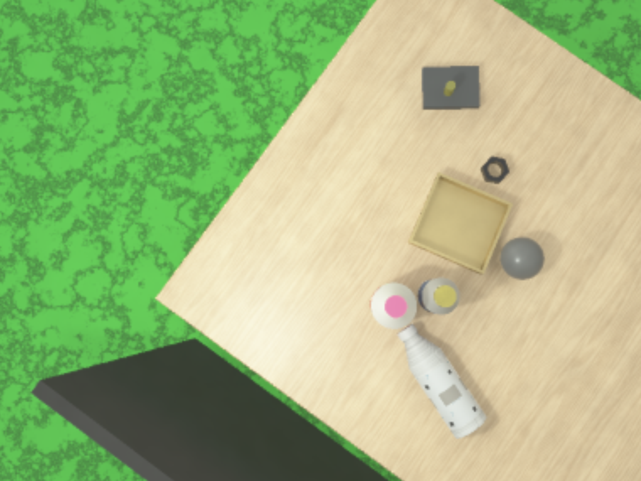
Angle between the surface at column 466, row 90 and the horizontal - 0 deg
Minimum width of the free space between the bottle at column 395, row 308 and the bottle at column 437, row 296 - 11 millimetres
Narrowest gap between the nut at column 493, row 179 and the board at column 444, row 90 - 83 millimetres
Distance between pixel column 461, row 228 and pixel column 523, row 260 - 118 millimetres
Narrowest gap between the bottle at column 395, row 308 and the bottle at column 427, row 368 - 10 millimetres
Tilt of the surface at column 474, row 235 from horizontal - 0 deg
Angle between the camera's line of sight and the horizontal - 84 deg
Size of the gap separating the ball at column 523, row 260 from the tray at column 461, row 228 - 11 millimetres
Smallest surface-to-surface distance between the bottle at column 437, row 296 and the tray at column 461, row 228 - 34 millimetres
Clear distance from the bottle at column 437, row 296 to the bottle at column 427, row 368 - 29 millimetres
